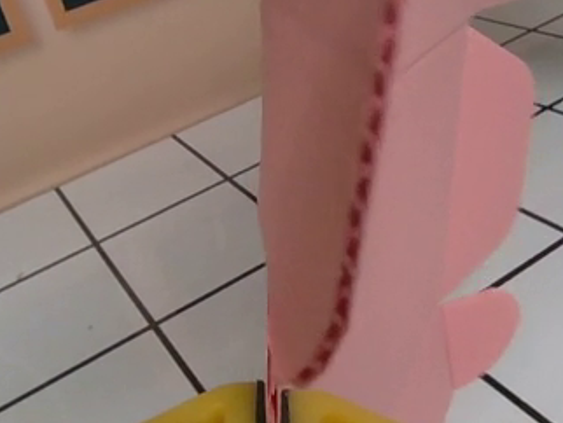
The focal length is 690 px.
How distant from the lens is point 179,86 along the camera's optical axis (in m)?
0.582

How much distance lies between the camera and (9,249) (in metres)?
0.460

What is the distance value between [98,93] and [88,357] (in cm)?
25.9

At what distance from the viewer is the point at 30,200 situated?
0.534m

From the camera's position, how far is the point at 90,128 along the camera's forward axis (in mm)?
554

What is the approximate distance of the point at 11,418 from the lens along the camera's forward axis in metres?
0.333

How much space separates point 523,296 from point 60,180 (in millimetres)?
370

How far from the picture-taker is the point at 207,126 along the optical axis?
0.555 meters

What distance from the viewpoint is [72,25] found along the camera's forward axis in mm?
518

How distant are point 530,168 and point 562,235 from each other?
6.7cm

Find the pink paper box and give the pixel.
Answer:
(380, 135)

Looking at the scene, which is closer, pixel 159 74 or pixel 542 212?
pixel 542 212

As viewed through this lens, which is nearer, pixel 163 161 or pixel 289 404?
pixel 289 404

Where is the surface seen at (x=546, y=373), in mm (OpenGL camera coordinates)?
(110, -67, -295)

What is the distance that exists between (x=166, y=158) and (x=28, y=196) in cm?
11.7

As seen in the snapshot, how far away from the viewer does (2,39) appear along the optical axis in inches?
19.51

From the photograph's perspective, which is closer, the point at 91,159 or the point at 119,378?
the point at 119,378

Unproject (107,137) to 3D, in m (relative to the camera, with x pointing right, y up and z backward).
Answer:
(-0.143, 0.061, -0.563)
